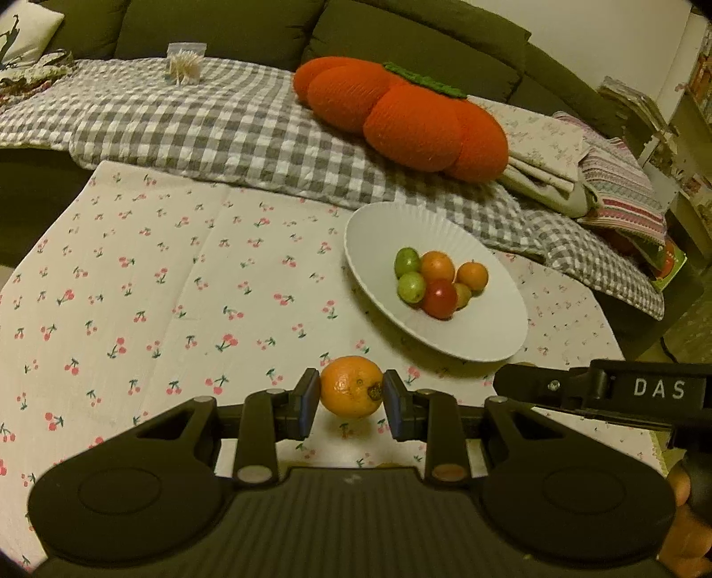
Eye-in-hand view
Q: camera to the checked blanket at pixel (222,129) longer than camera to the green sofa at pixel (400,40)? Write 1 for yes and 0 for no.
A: 0
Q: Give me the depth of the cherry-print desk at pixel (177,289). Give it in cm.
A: Its depth is about 25.2 cm.
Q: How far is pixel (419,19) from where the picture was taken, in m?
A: The depth is 0.645 m.
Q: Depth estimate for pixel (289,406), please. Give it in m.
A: Close to 0.109 m.
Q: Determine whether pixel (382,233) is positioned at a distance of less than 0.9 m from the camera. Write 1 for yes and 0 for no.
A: 1
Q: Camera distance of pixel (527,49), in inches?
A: The depth is 27.7 in.
